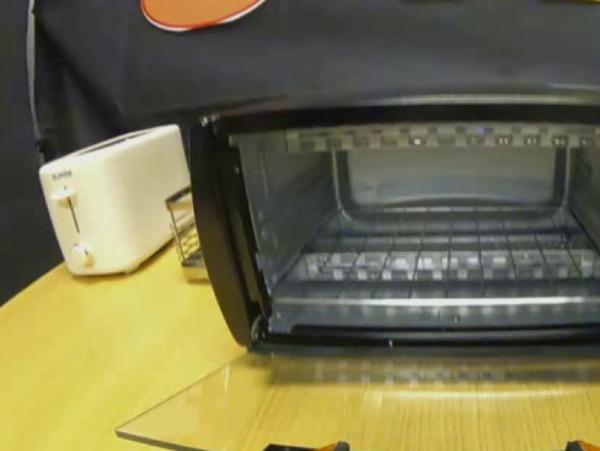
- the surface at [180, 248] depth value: 19.7 inches
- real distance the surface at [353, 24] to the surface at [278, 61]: 4.8 inches
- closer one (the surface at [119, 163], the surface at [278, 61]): The surface at [119, 163]
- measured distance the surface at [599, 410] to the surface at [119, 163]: 20.5 inches
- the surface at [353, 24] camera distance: 23.8 inches
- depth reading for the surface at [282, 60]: 25.5 inches
